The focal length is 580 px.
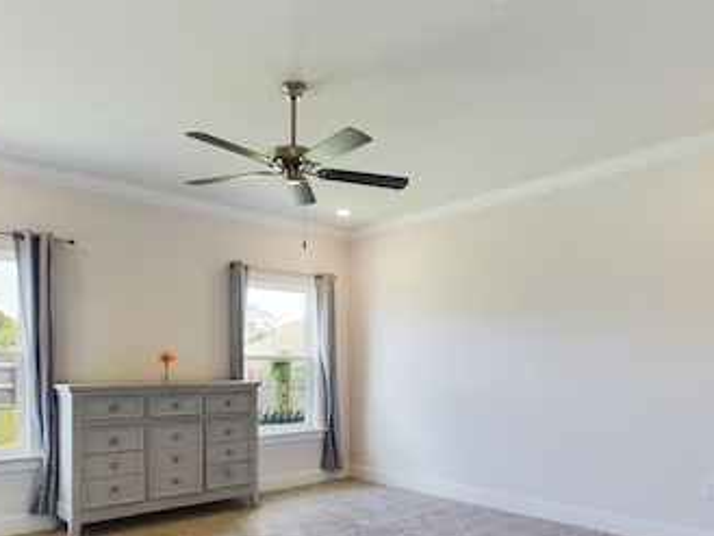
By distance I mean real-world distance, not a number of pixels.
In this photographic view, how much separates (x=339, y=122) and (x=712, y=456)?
3.18 metres

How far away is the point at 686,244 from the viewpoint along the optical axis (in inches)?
156

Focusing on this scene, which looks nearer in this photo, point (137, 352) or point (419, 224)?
point (137, 352)

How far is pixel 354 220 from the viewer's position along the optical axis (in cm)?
608

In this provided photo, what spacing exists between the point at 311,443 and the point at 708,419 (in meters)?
3.55

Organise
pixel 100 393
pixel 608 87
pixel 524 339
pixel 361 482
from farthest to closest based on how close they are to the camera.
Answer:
pixel 361 482, pixel 524 339, pixel 100 393, pixel 608 87

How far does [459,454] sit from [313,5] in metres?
3.88

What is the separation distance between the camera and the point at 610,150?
424cm

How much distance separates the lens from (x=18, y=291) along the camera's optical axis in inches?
166

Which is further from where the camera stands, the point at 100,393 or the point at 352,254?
the point at 352,254

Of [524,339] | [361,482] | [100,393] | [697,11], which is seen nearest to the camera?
[697,11]

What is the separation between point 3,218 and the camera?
14.0 ft

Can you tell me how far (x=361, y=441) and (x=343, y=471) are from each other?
376 millimetres

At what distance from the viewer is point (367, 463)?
5.95 metres

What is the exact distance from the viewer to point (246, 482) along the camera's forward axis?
4735 mm

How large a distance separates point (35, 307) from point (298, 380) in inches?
103

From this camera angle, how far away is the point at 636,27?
276 centimetres

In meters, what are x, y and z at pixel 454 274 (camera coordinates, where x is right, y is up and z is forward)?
(0.89, -0.10, 5.40)

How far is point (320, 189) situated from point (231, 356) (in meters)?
1.70

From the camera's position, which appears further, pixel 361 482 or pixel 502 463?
pixel 361 482

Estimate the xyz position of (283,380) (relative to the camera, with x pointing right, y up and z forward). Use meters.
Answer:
(-0.76, -1.18, 5.82)

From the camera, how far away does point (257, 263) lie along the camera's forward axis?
5.71 m

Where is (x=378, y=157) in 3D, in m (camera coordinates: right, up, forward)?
(0.15, 0.75, 4.33)
